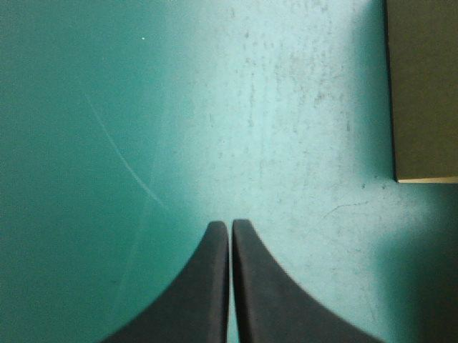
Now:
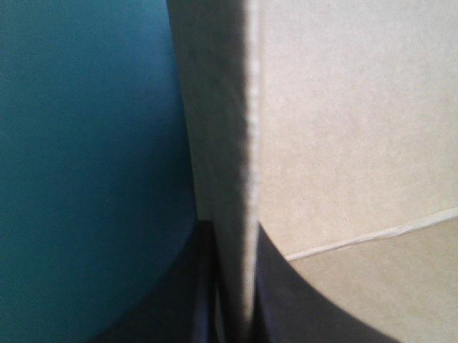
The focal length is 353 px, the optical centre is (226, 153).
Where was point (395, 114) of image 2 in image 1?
out of view
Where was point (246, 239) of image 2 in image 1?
moved
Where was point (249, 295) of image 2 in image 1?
moved
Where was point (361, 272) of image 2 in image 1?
out of view
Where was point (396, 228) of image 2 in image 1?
out of view
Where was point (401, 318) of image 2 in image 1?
out of view
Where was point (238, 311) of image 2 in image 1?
on the gripper
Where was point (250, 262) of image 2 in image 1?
moved
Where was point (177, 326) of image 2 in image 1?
on the gripper
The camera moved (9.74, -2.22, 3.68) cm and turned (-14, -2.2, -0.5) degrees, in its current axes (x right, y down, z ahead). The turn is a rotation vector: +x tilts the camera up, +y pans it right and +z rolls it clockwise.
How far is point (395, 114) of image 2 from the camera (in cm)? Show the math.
In image 1: out of view, so can't triangulate
Depth by eye: about 22.0 cm
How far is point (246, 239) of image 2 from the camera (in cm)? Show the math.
In image 1: it moved, so can't triangulate
Depth by eye: about 7.8 cm
